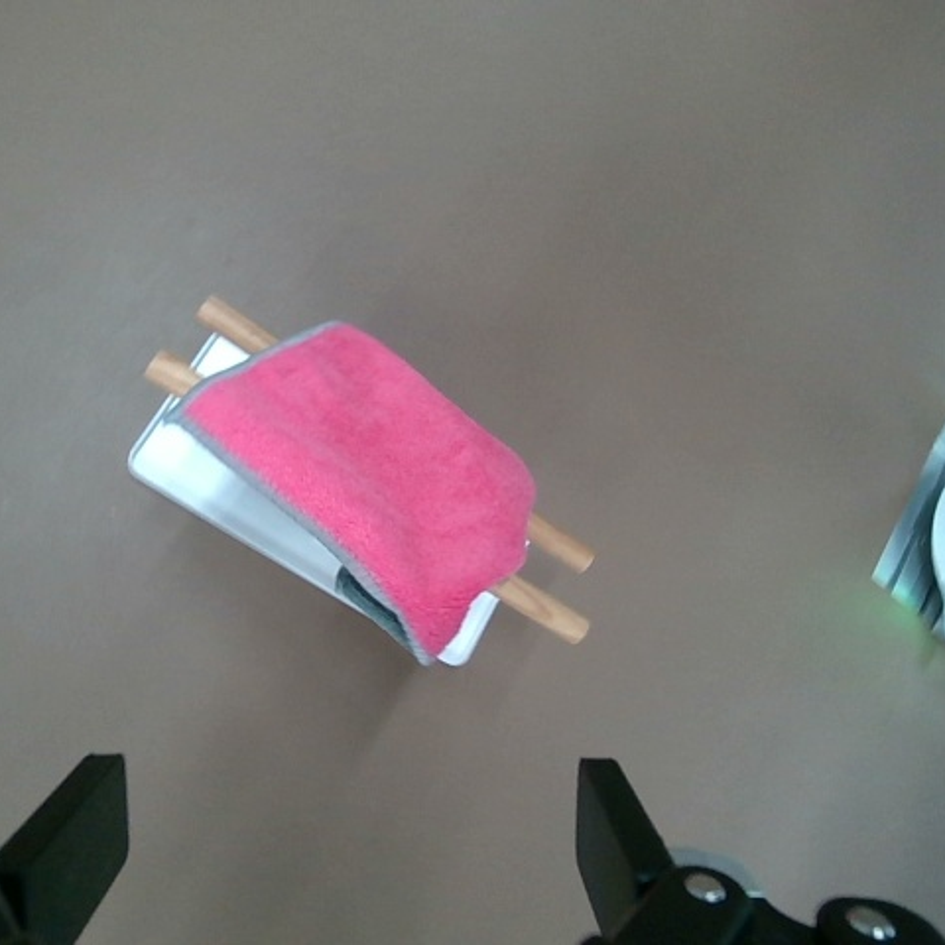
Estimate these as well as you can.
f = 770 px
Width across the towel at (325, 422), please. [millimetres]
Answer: 150 millimetres
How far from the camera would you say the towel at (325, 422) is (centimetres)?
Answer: 35.0 centimetres
